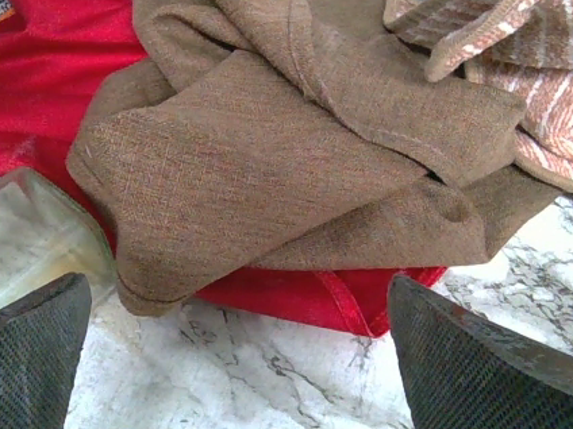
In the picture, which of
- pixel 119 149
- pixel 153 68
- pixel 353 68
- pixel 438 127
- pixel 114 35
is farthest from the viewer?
pixel 114 35

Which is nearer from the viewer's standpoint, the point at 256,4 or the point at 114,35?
the point at 256,4

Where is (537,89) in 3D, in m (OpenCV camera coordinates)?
(0.130, -0.065, 0.287)

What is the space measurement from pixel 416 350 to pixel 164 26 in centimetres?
21.6

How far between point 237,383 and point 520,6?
6.96 inches

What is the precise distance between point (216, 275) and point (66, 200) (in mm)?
67

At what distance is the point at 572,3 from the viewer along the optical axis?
0.657 feet

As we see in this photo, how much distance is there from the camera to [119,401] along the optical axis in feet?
0.680

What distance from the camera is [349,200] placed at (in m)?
0.211

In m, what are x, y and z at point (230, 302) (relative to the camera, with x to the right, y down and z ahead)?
(-0.024, 0.038, 0.226)

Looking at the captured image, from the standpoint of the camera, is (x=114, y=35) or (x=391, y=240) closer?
(x=391, y=240)

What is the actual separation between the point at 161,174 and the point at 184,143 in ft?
0.045

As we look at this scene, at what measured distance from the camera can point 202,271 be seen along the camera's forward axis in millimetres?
197

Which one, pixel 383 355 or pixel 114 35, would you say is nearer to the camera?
pixel 383 355

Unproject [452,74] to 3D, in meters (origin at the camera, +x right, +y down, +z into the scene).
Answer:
(0.077, -0.065, 0.255)

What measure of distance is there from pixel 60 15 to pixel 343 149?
0.194 meters

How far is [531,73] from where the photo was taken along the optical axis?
29.0 cm

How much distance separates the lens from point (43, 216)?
21.9cm

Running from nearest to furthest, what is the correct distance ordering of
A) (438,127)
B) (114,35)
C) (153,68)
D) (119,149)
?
(119,149), (438,127), (153,68), (114,35)

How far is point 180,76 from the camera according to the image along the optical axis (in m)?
0.270

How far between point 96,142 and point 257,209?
0.061 meters

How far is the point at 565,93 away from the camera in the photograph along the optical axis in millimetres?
277

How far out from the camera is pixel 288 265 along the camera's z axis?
23.1 cm
